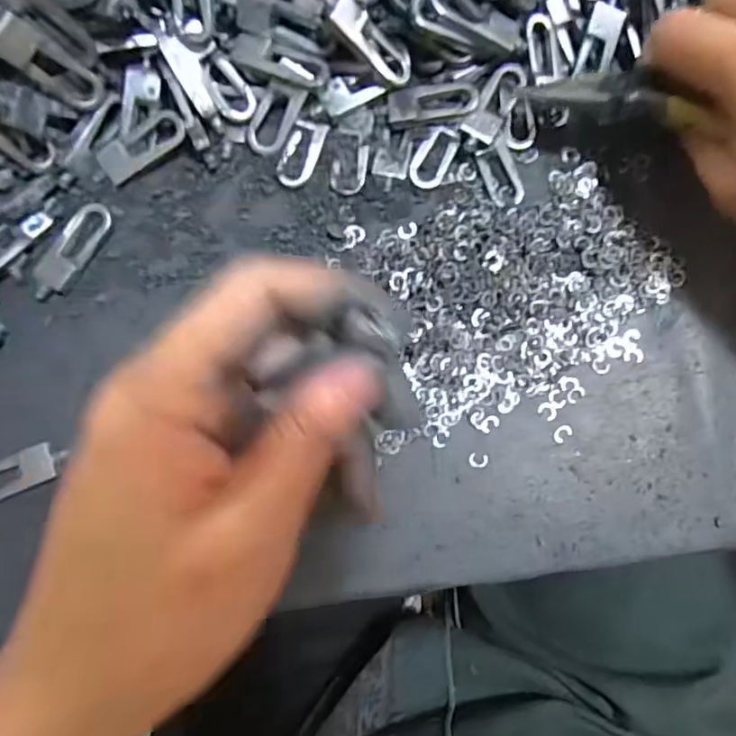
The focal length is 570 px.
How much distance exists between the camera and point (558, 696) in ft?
1.060

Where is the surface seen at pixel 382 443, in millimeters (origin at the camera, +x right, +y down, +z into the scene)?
(9, 31, 239)

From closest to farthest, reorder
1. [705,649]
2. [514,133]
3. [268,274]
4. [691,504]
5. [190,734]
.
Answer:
[268,274], [691,504], [514,133], [705,649], [190,734]

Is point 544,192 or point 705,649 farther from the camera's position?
point 705,649

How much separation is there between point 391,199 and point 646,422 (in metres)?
0.145

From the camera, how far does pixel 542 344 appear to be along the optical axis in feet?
0.768

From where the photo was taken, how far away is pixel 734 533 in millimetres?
222

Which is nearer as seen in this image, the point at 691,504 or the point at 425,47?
the point at 691,504

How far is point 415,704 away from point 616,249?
29.1 centimetres

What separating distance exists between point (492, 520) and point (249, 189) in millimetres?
174

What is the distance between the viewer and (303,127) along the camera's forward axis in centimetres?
25.4

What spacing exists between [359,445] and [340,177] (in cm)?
12.3

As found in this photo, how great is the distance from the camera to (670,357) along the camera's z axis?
22.9 cm

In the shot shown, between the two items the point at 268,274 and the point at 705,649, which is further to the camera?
the point at 705,649

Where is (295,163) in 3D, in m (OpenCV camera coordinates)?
(-0.028, -0.088, 0.254)

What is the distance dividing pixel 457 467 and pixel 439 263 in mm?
84

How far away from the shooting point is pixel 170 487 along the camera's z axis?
0.477ft

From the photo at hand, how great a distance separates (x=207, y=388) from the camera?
147mm

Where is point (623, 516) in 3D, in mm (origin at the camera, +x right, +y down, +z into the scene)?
(109, 62, 227)

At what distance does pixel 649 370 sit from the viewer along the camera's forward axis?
231mm

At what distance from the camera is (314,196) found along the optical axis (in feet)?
0.832

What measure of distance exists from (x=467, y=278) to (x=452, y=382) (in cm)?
4.3

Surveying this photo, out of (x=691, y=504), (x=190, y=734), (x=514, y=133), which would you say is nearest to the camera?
(x=691, y=504)
